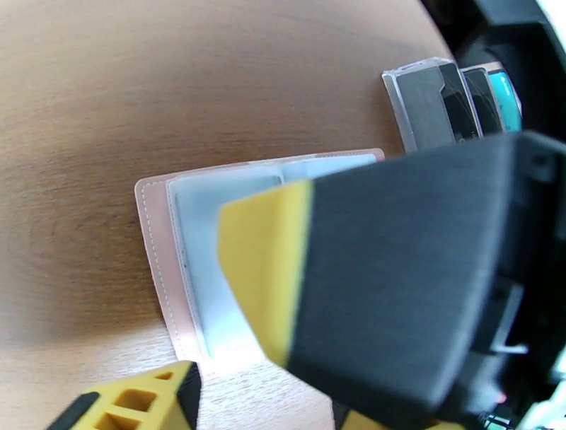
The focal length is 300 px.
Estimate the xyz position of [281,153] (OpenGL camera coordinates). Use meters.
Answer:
(0.006, 0.037, -0.159)

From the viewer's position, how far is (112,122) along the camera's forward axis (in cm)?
12.3

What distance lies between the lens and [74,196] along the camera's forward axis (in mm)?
116

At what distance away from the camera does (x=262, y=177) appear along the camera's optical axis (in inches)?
5.98

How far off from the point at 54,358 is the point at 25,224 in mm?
67

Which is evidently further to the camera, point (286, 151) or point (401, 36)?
point (401, 36)

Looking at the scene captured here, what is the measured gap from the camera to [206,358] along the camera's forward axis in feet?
0.447

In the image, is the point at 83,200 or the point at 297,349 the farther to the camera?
the point at 83,200

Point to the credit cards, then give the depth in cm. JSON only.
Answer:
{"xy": [452, 92], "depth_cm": 17.1}

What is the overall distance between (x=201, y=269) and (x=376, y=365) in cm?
10.5

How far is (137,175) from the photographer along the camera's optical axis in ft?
0.422

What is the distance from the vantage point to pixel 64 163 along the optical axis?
0.113 m

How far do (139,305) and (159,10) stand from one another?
0.537ft

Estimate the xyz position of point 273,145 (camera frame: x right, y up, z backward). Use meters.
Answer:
(0.002, 0.042, -0.157)

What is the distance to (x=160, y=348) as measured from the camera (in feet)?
0.423

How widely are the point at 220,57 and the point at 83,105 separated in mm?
79

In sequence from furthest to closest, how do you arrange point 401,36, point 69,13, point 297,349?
point 401,36
point 69,13
point 297,349

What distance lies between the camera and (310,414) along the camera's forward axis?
0.531ft
